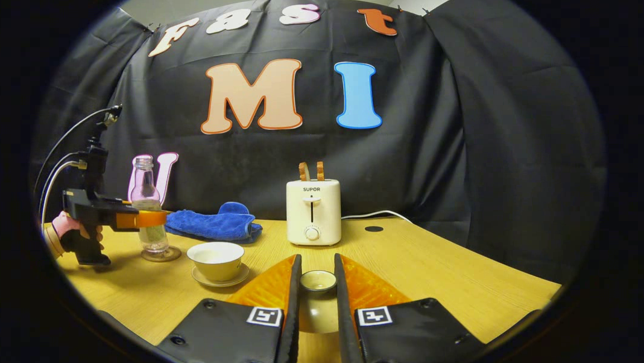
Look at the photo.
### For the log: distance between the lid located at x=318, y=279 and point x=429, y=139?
Approx. 0.658 m.

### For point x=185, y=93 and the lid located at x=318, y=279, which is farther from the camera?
Point x=185, y=93.

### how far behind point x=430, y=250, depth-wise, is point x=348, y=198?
Approx. 0.336 m.

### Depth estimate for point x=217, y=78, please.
Approx. 0.587 m.

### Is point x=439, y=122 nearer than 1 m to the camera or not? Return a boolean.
True

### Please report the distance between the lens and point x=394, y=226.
Approx. 0.552 m.

